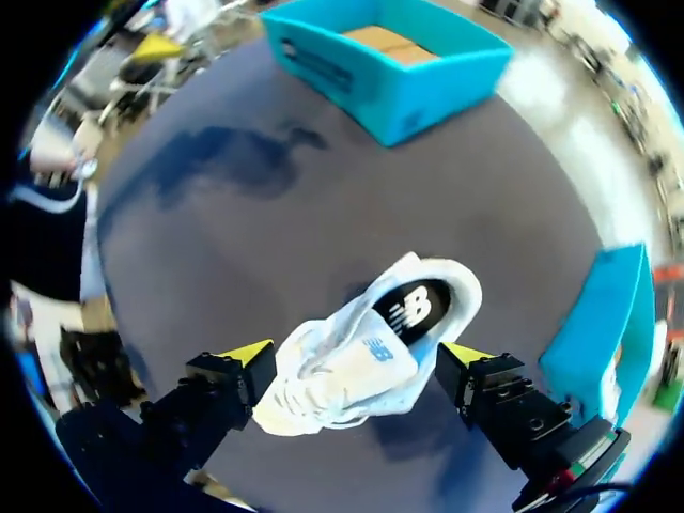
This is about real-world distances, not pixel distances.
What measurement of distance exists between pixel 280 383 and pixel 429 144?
0.36 metres

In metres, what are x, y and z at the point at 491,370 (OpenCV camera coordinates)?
(0.048, 0.039, 0.064)

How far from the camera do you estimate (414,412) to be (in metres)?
0.25

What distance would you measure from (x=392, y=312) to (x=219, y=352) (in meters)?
0.25

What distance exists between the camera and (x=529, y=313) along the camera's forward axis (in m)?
0.26

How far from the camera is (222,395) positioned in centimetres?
5.1

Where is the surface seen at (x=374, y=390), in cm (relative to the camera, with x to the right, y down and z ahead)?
(1.4, 10.5, 16.4)

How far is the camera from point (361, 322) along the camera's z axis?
171 millimetres

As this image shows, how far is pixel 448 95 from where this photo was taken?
231 mm

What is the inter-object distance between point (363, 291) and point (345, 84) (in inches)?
10.97

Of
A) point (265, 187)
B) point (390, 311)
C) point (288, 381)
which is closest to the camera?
point (288, 381)

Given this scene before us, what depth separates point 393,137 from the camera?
26.9 centimetres

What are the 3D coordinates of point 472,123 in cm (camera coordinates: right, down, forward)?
(20.2, -24.4, 30.0)

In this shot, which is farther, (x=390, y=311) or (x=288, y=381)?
(x=390, y=311)

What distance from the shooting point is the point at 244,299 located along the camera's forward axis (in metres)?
0.27

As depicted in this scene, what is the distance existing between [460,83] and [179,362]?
599 mm

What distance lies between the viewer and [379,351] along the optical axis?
0.531 ft

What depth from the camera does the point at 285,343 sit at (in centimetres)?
26.1

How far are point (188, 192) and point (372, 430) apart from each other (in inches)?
18.27

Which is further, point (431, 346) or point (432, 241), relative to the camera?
point (432, 241)

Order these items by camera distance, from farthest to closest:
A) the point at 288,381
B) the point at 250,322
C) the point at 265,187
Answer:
the point at 265,187 → the point at 250,322 → the point at 288,381

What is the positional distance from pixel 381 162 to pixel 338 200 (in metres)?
0.08

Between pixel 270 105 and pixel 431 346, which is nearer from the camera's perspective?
pixel 431 346
